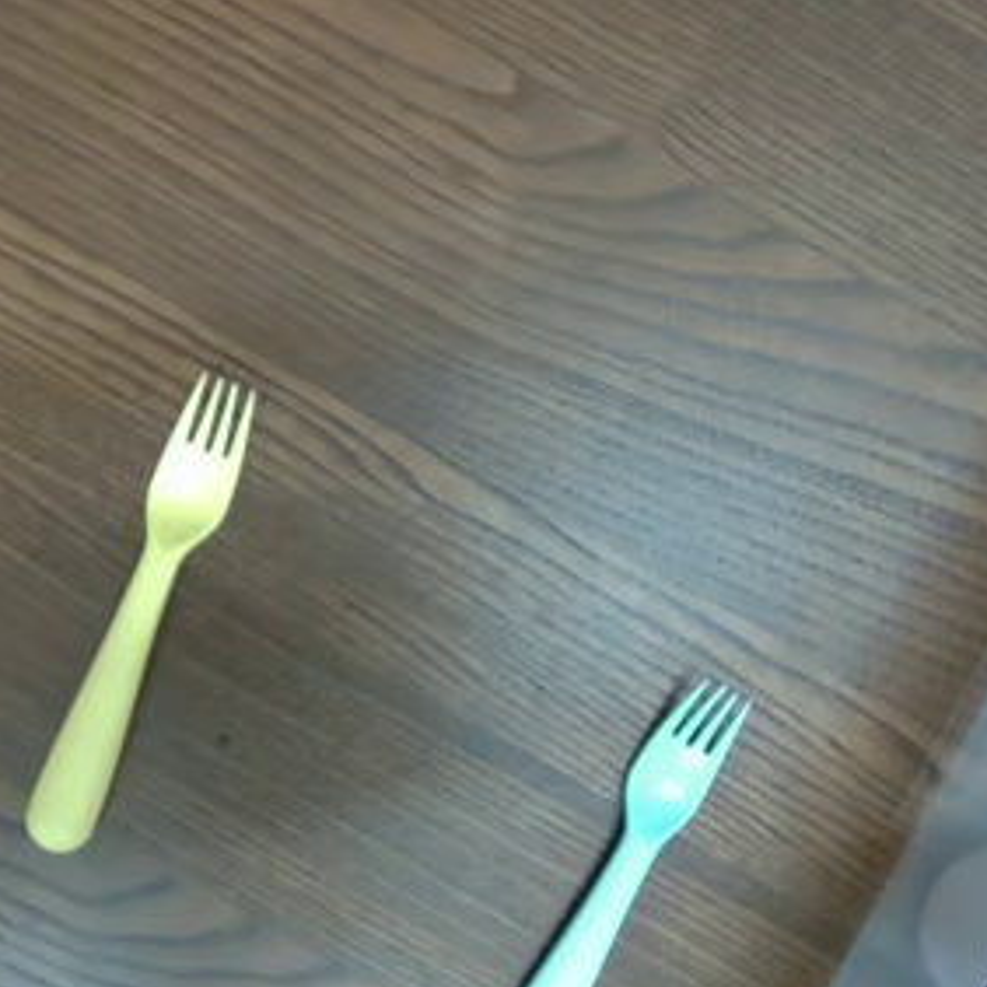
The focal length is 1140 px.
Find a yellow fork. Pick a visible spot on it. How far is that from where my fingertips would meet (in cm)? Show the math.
Where the fingertips would meet: at (431, 941), depth ~ 9.5 cm
Yellow fork: at (201, 467), depth ~ 36.4 cm
Ahead = object depth - fingertip depth = 36.4 - 9.5 = 26.9 cm
Right of the fingertips ~ -7.6 cm
Down from the fingertips ~ -5.7 cm
Distance = sqrt(ahead**2 + right**2 + down**2) = sqrt(26.9**2 + (-7.6)**2 + (-5.7)**2) = 28.5 cm
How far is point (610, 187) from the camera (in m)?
0.374
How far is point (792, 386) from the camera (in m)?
0.378
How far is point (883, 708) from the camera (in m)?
0.381
